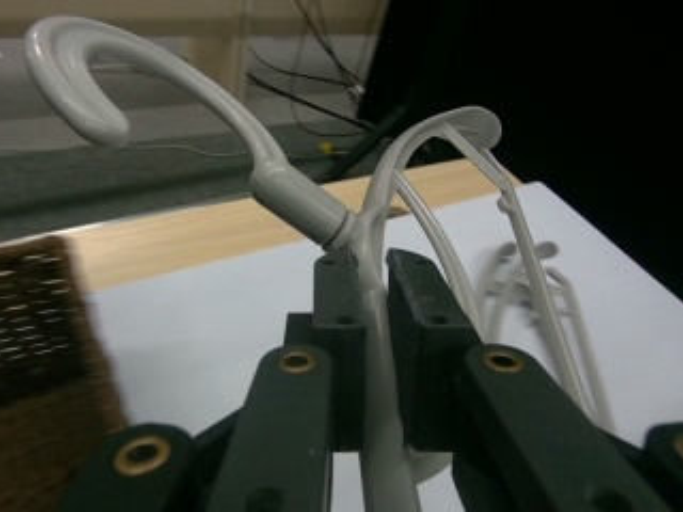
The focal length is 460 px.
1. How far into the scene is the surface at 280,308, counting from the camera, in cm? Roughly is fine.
I'd say 42 centimeters.
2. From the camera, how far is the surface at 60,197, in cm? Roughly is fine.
It's about 139 centimeters away.
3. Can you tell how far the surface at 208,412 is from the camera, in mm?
It's roughly 342 millimeters from the lens.
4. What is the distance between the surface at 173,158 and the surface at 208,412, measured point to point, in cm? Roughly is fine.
About 146 centimeters, straight-line.
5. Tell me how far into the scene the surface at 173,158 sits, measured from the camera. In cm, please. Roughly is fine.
Depth: 164 centimeters.
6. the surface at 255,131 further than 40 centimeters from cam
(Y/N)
N
